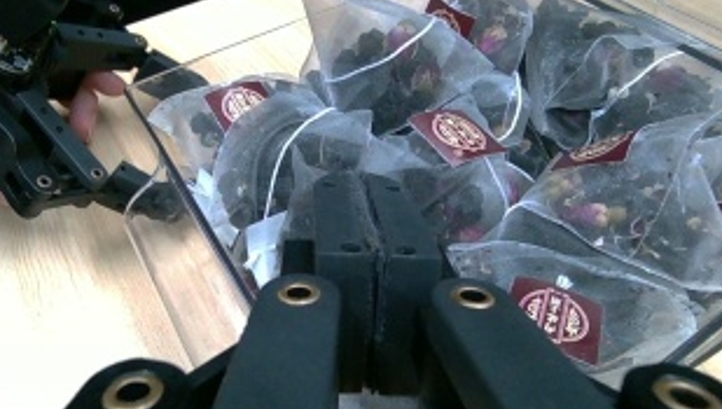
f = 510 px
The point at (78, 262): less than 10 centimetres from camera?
no
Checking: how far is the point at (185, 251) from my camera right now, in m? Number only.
0.227
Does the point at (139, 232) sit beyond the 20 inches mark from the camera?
no
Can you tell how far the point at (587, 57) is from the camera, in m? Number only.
0.160
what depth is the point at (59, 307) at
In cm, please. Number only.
20.9
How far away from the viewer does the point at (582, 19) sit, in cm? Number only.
16.4
